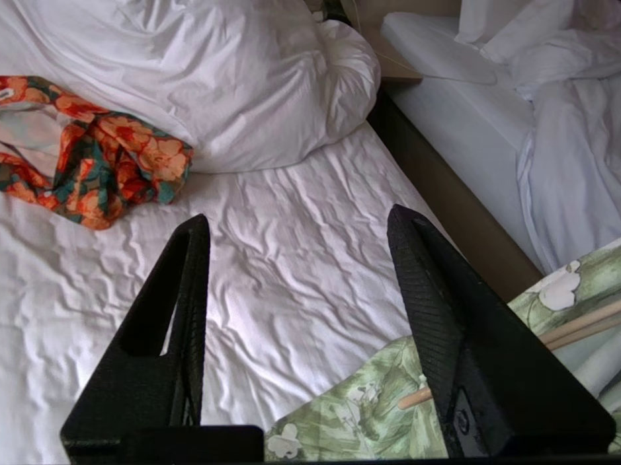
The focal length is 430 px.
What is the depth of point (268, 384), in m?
0.654
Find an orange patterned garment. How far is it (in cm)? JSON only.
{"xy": [67, 154], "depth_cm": 71.8}
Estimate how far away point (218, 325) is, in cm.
70.2
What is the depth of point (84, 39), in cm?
77.9
